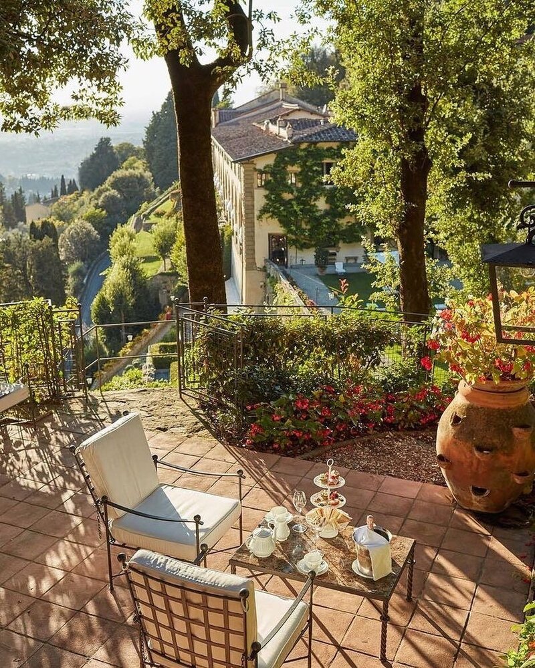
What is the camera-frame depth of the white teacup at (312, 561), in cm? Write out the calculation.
Opposite edges: (309, 551), (318, 568)
Actual size parallel to the image plane ≈ 10.6 cm
Apparent size = √((318 - 309)² + (568 - 551)²) = 19 px
Focal length ≈ 660 px
Depth = focal length · actual size / apparent size = 660 · 10.6 / 19 = 368.2 cm
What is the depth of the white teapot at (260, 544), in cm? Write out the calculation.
Opposite edges: (260, 526), (260, 559)
Actual size parallel to the image plane ≈ 18.9 cm
Apparent size = 559 - 526 = 33 px
Depth = focal length · actual size / apparent size = 660 · 18.9 / 33 = 378.0 cm
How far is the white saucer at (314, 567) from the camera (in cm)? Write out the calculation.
Opposite edges: (296, 567), (328, 568)
Actual size parallel to the image plane ≈ 18.2 cm
Apparent size = √((328 - 296)² + (568 - 567)²) = 32 px
Depth = focal length · actual size / apparent size = 660 · 18.2 / 32 = 375.4 cm
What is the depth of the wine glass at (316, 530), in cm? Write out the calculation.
Opposite edges: (314, 511), (314, 549)
Actual size parallel to the image plane ≈ 23.4 cm
Apparent size = 549 - 511 = 38 px
Depth = focal length · actual size / apparent size = 660 · 23.4 / 38 = 406.4 cm
